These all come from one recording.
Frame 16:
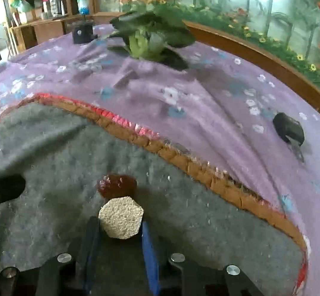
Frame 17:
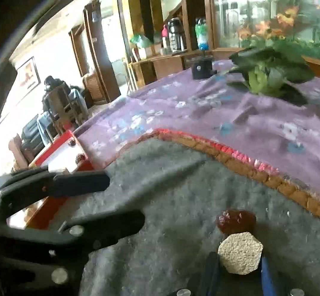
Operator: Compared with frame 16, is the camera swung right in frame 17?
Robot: no
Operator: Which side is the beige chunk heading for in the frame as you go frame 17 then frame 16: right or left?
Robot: left
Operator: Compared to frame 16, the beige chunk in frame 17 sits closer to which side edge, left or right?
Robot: right
